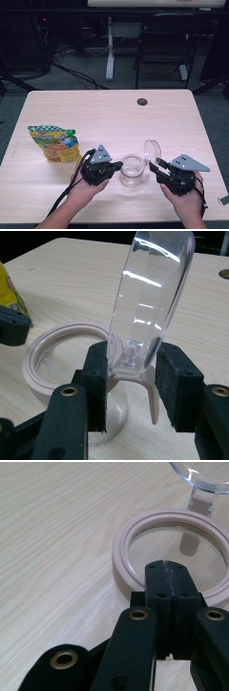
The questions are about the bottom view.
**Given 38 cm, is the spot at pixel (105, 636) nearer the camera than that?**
yep

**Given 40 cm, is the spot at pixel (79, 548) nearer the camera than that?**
yep

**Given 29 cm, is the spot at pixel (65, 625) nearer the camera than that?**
yep

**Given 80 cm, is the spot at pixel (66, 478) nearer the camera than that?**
yep

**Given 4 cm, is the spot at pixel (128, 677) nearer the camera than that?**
nope

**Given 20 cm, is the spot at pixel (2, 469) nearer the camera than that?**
nope

